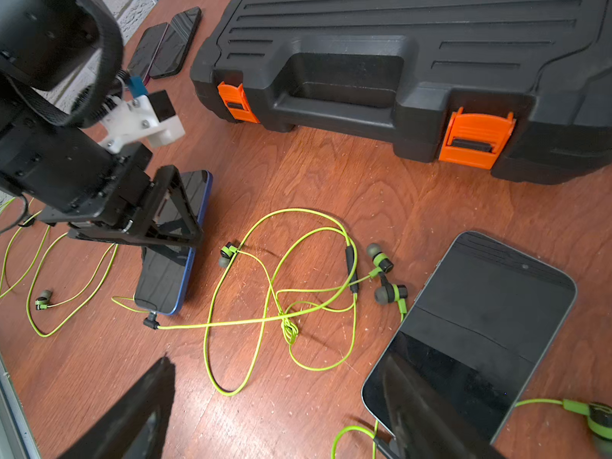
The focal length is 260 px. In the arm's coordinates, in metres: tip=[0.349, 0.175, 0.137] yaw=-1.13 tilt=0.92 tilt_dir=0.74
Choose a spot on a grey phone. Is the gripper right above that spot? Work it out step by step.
Grey phone: at (482, 318)
Going straight down, the gripper lands at: (338, 358)
Gap right in the image ~ 0.098 m
Gap up in the image ~ 0.026 m
Image right, in the arm's axes = (cos(yaw), sin(yaw)) = (cos(-1.13), sin(-1.13)) = (0.427, -0.904)
Image up, in the arm's axes = (-sin(yaw), cos(yaw)) = (0.904, 0.427)
Move = gap right * image right + gap up * image up = 0.098 * (0.427, -0.904) + 0.026 * (0.904, 0.427) = (0.065, -0.077) m
Target = tip + move = (0.349, 0.175) + (0.065, -0.077) = (0.414, 0.098) m
Distance to move = sqrt(0.065**2 + (-0.077)**2) = 0.101 m
Lined up (within 0.02 m)? 0.101 >= 0.02, so no
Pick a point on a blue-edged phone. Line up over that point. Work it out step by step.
Blue-edged phone: at (163, 286)
Going straight down, the gripper lands at: (338, 358)
Gap right in the image ~ -0.172 m
Gap up in the image ~ 0.059 m
Image right, in the arm's axes = (cos(yaw), sin(yaw)) = (cos(-1.13), sin(-1.13)) = (0.427, -0.904)
Image up, in the arm's axes = (-sin(yaw), cos(yaw)) = (0.904, 0.427)
Move = gap right * image right + gap up * image up = -0.172 * (0.427, -0.904) + 0.059 * (0.904, 0.427) = (-0.020, 0.181) m
Target = tip + move = (0.349, 0.175) + (-0.020, 0.181) = (0.329, 0.356) m
Distance to move = sqrt((-0.020)**2 + 0.181**2) = 0.182 m
Lined up before moving (within 0.02 m)? 0.182 >= 0.02, so no
